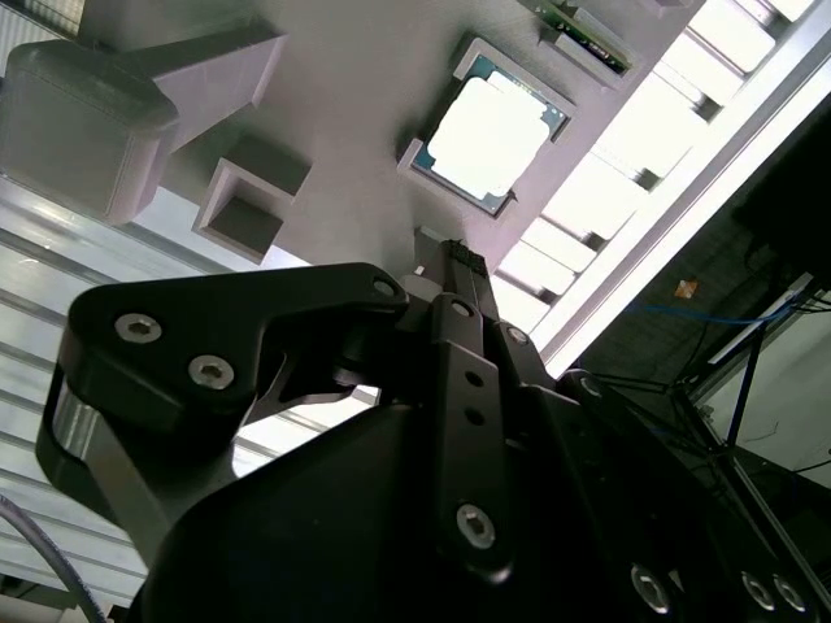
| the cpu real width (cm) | 4.4 |
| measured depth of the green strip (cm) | 19.8 |
